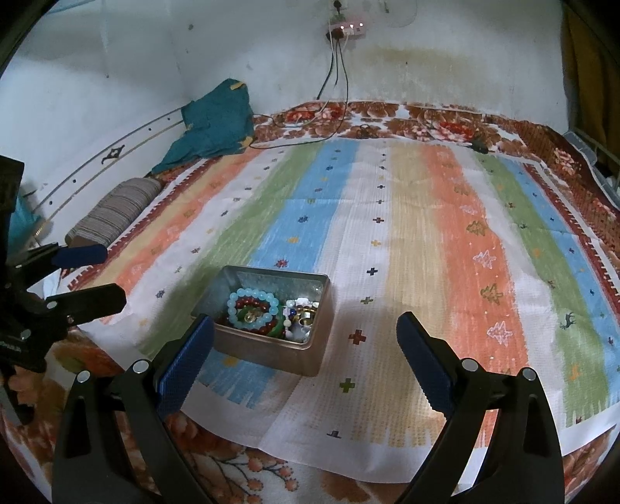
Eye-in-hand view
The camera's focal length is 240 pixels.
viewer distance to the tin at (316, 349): 22 cm
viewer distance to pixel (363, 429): 17 cm
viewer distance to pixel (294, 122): 95 cm
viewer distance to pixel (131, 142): 82 cm
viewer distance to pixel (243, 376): 24 cm
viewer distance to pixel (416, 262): 33 cm
